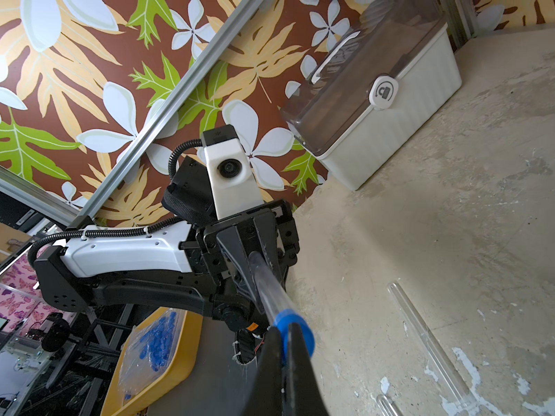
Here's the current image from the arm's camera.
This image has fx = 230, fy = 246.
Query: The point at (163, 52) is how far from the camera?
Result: 504 mm
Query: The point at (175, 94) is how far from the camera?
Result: 515 mm
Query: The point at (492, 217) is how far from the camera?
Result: 318 mm
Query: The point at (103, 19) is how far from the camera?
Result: 462 mm
